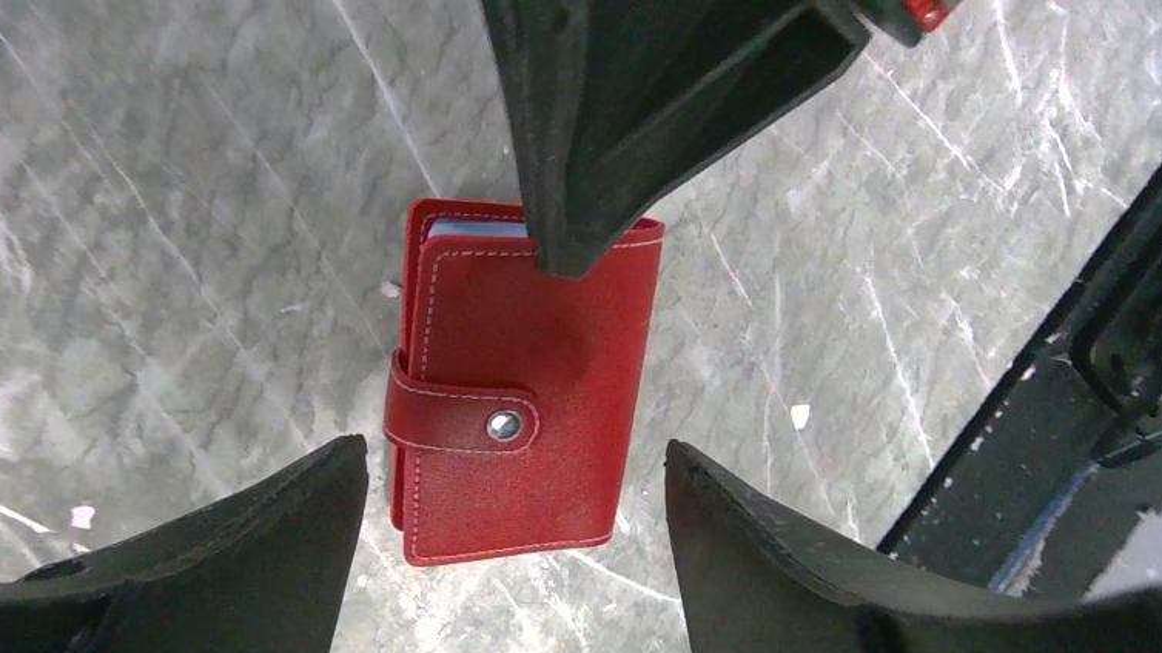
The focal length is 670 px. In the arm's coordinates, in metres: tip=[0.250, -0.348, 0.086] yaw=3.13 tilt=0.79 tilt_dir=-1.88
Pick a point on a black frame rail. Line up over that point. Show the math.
Black frame rail: at (1107, 385)
Spot straight below the gripper: (486, 423)
Offset right in the picture ≈ 0.284 m
Offset up in the picture ≈ -0.005 m, ignoring height (the point only appears above the landing spot because of the viewpoint)
Picture right, in the arm's axes = (cos(yaw), sin(yaw)) = (cos(3.13), sin(3.13)) = (-1.000, 0.012)
Picture up, in the arm's axes = (-sin(yaw), cos(yaw)) = (-0.012, -1.000)
Move = offset right · picture right + offset up · picture up = 0.284 · (-1.000, 0.012) + (-0.005) · (-0.012, -1.000) = (-0.284, 0.008) m
New position = tip + move = (0.250, -0.348) + (-0.284, 0.008) = (-0.034, -0.340) m
Length of the move = √((-0.284)² + 0.008²) = 0.284 m
Lined up before the move (within 0.02 m)? 0.284 ≥ 0.02, so no
